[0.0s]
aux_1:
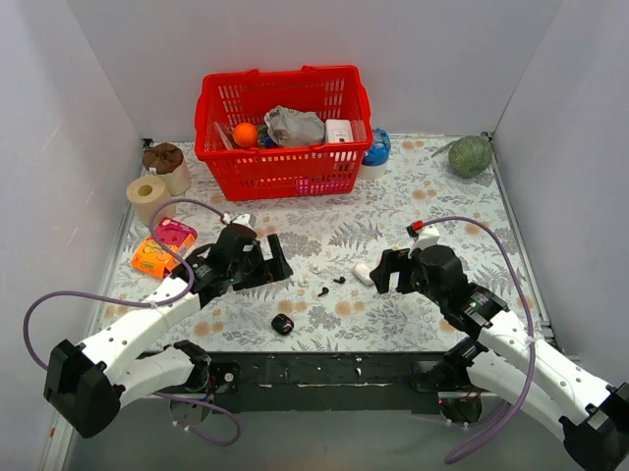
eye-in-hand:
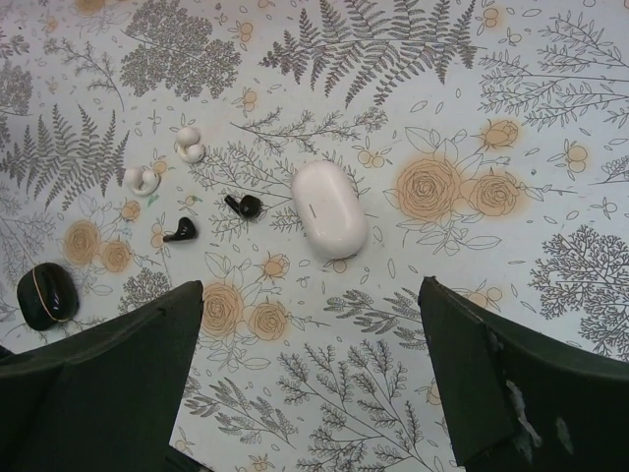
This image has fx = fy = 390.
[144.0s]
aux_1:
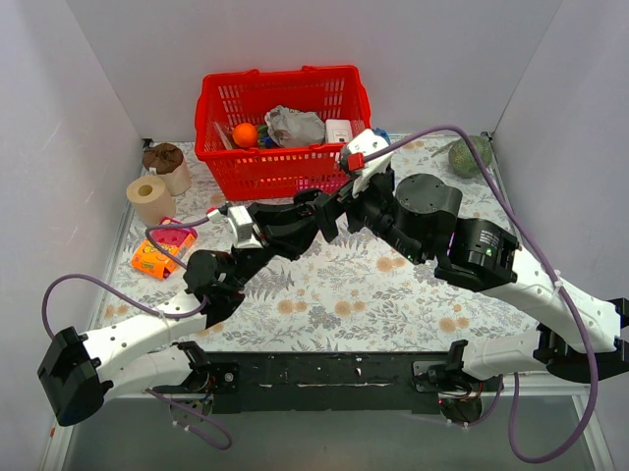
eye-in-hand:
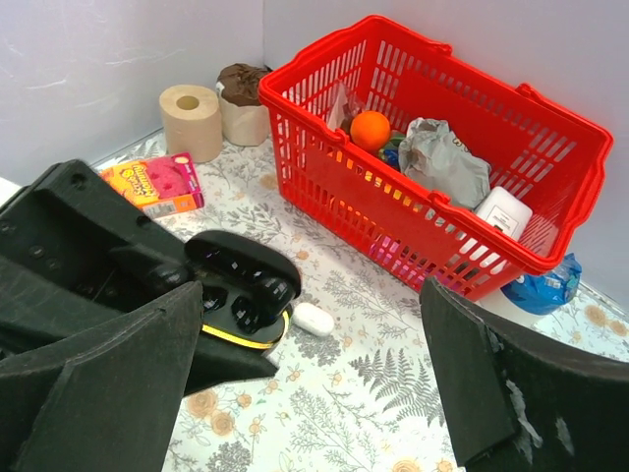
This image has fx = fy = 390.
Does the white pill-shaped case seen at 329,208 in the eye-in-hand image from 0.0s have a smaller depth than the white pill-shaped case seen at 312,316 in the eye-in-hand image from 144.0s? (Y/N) Y
